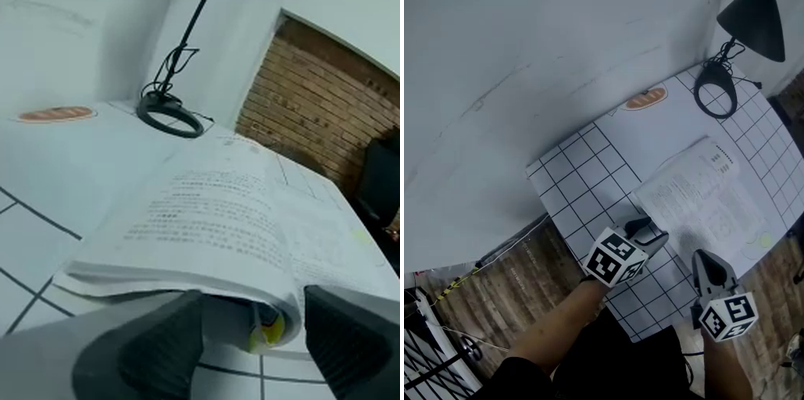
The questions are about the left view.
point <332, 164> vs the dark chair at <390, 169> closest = dark chair at <390, 169>
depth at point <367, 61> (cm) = 99
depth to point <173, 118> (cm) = 50
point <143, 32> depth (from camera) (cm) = 43
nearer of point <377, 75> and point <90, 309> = point <90, 309>
